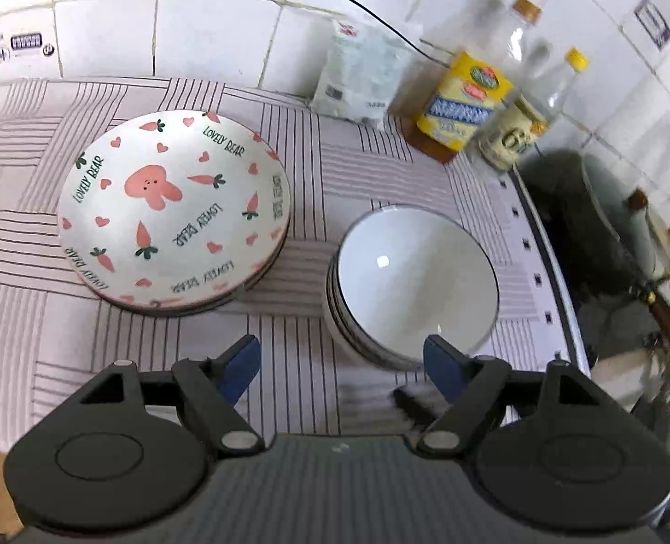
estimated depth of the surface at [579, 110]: 17.9 inches
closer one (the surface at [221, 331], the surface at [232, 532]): The surface at [232, 532]
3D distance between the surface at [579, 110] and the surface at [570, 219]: 8.1 inches
